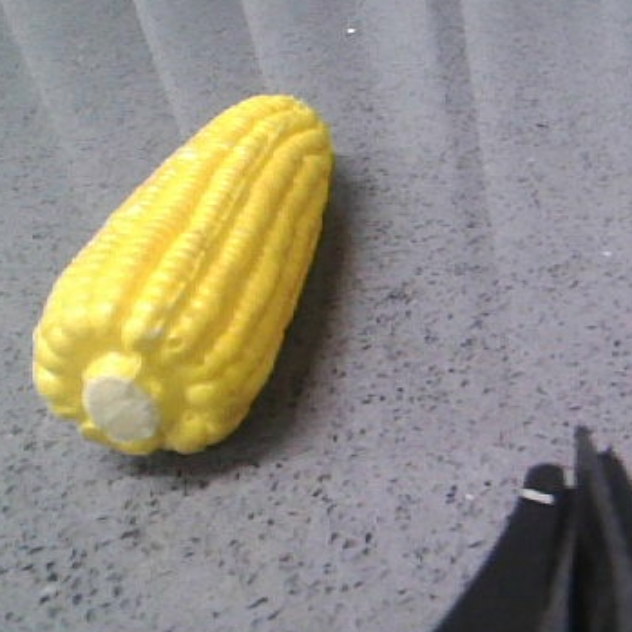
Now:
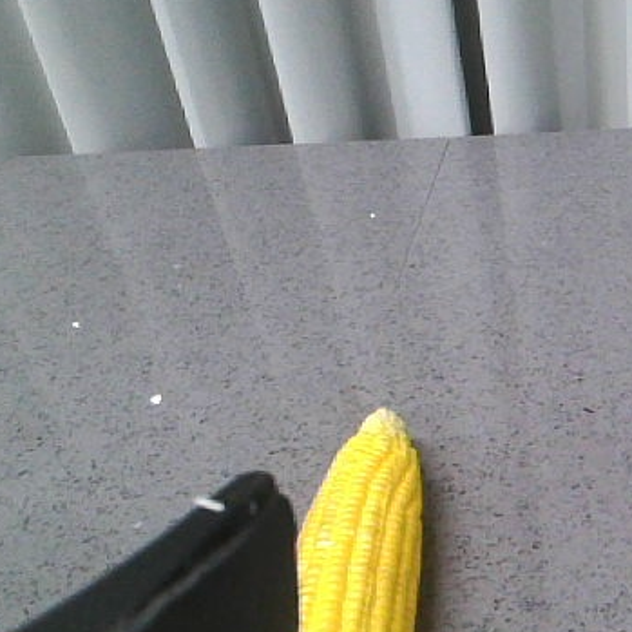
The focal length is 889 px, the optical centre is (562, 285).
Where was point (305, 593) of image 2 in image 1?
[153, 186]
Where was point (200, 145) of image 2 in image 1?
out of view
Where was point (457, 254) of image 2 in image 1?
[400, 26]
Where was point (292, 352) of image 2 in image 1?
[200, 97]
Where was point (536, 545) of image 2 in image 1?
[472, 225]
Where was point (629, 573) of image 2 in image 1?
[584, 240]
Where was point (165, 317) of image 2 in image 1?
[59, 80]
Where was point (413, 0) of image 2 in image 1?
out of view
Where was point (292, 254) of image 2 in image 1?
[212, 32]
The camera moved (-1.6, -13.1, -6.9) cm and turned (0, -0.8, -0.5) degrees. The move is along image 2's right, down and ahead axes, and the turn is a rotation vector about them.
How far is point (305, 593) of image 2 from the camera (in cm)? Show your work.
Match in image 1: (153, 186)
Lens distortion: small
Corrected for the turn = (153, 186) rotated by (0, 0.8, 0.5) degrees = (169, 183)
Disparity in y = 183 - 593 = -410 px
Pixels from centre = 183 - 285 = -102 px
Depth = (focal length * move down - pixels from centre * move ahead) / disparity = (889 * (-13.1) - (-102) * (-6.9)) / (-410) = (-11645.9 - 703.8) / (-410) = -12349.7 / (-410) = 30.1 cm
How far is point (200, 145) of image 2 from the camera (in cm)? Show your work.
Match in image 1: out of view, so can't triangulate
Estimated depth ~ 77.8 cm
